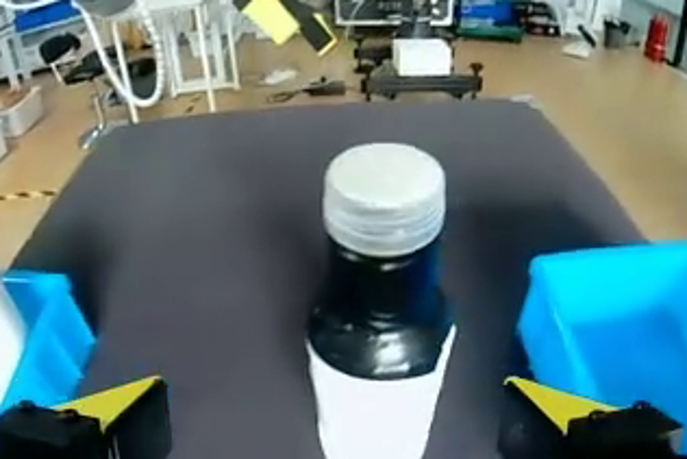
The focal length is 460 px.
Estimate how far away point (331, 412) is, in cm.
20.4
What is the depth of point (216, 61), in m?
2.743
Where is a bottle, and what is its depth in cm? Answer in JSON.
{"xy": [383, 331], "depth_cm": 16.9}
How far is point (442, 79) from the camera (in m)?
2.382
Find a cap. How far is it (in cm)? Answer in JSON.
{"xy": [383, 190], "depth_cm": 14.4}
